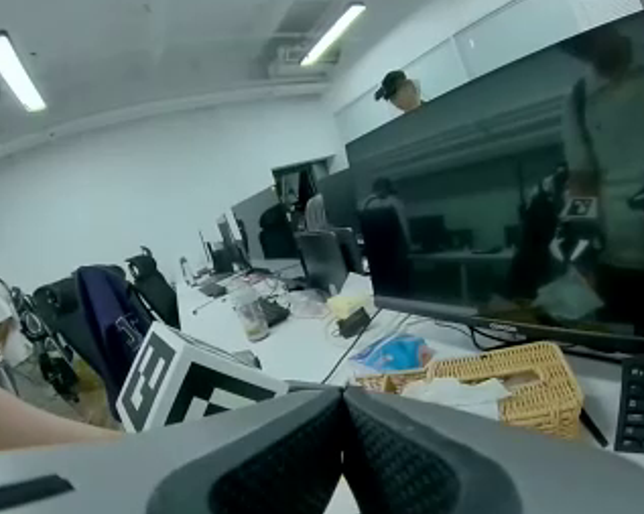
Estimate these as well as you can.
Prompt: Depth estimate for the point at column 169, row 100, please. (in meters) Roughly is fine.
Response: 3.27 m.

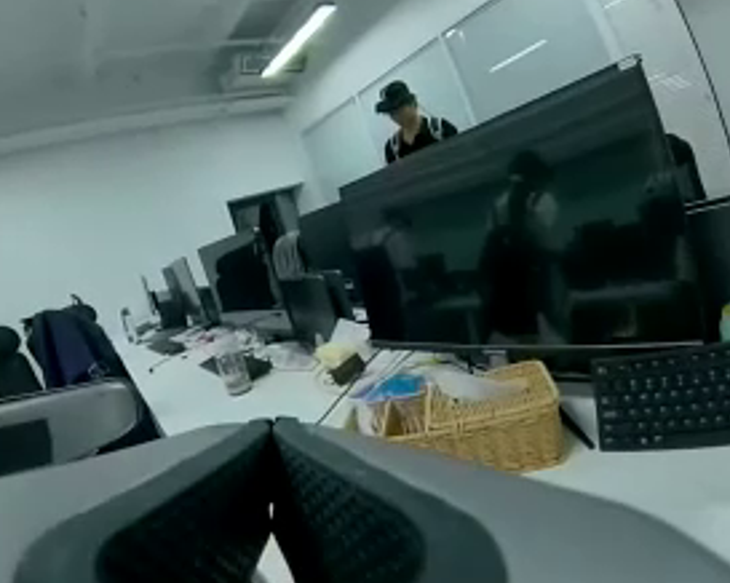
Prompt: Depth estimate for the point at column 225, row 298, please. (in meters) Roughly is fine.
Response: 1.57 m.

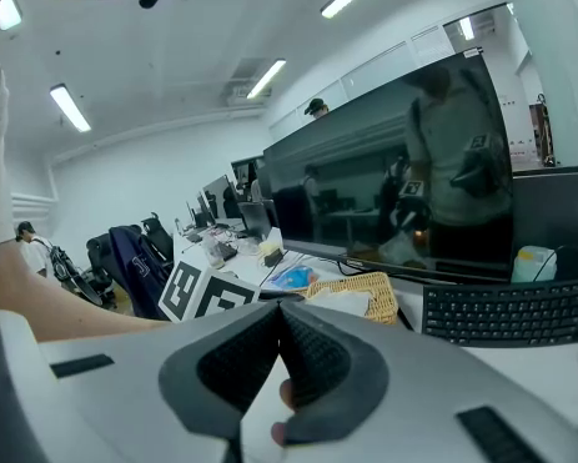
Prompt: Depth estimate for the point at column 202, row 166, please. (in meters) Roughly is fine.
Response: 3.61 m.

